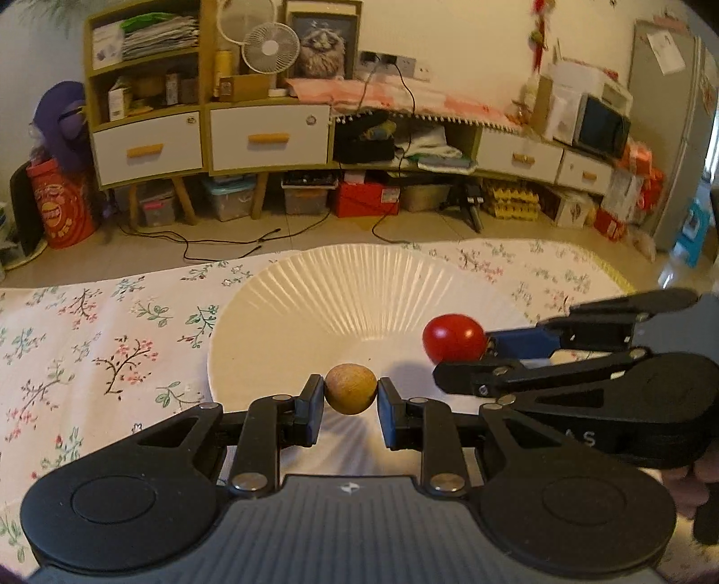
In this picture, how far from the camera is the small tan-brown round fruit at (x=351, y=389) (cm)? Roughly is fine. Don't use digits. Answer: fourteen centimetres
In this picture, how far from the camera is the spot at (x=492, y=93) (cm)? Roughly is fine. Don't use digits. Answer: one hundred seventeen centimetres
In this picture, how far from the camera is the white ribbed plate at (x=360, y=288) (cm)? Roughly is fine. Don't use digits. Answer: twenty-six centimetres
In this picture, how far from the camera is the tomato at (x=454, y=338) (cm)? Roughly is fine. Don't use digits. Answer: seventeen centimetres
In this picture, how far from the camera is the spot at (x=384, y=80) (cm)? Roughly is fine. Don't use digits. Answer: one hundred centimetres
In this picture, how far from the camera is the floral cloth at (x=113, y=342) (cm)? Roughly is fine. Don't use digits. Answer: twenty-two centimetres
